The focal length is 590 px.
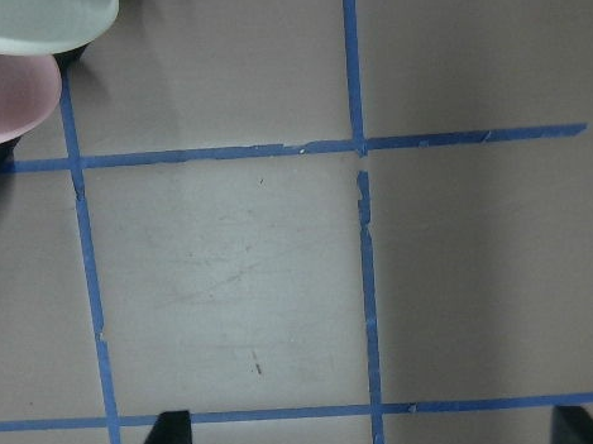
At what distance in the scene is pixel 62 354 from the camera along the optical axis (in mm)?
539

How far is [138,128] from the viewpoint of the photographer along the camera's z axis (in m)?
0.486

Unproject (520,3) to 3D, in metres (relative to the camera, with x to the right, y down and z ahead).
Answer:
(0.178, -0.174, 0.456)

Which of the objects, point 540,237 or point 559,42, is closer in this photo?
point 559,42

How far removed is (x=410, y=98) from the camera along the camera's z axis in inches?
18.76

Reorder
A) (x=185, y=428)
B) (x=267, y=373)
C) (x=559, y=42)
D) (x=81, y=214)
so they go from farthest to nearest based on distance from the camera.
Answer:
(x=267, y=373), (x=81, y=214), (x=559, y=42), (x=185, y=428)

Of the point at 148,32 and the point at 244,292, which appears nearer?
the point at 148,32

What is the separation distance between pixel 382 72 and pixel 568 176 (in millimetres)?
183

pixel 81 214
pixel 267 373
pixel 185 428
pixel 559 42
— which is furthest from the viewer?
pixel 267 373

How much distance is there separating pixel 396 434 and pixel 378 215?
21.6cm

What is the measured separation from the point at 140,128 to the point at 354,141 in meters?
0.176

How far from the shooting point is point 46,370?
0.543 m

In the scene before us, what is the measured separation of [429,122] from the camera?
0.481 meters

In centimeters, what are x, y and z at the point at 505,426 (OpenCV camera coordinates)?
(19.9, 19.6, 55.5)

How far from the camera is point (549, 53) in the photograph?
46.5 centimetres

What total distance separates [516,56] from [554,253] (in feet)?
0.575

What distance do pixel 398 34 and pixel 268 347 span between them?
293 mm

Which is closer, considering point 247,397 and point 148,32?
point 148,32

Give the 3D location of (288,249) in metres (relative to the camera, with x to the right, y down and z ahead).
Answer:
(-0.006, 0.024, 0.511)

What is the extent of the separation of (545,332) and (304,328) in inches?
8.69

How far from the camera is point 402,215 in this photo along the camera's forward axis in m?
0.503

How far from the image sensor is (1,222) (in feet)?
1.665

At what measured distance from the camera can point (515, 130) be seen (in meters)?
0.482
